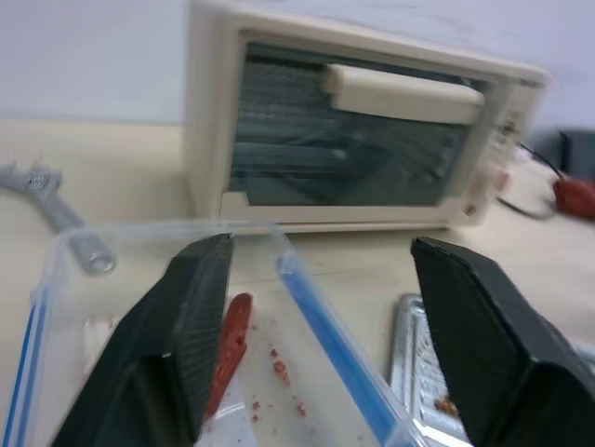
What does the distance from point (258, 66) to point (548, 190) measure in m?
0.641

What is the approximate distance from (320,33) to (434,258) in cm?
23.0

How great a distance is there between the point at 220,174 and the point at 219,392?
0.545ft

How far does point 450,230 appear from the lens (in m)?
0.468

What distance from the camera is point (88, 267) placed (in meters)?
0.254

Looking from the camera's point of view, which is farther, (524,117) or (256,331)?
(524,117)

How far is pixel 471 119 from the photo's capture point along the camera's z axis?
32.2cm

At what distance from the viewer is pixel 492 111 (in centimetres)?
37.1

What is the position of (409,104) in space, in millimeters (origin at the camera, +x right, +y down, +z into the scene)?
(90, -96, 292)

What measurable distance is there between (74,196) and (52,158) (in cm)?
9.9

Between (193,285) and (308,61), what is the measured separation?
24.7 cm

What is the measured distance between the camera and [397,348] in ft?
0.894

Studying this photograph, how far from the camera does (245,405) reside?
21.9 centimetres

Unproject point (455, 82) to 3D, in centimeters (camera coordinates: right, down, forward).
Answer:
(14.4, -13.0, 33.4)

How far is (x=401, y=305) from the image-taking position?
1.036ft

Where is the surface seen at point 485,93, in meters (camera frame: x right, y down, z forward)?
(0.183, -0.127, 0.354)

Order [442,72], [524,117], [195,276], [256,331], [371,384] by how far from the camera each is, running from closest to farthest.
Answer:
[195,276], [371,384], [256,331], [442,72], [524,117]

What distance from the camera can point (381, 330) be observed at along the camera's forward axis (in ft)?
0.941

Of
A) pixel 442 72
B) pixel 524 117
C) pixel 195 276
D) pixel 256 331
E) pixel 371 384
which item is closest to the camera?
pixel 195 276

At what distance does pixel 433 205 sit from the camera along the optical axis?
41.9cm

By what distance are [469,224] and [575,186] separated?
0.302 metres

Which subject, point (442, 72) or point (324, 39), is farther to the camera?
point (442, 72)

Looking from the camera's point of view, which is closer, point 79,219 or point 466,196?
point 79,219
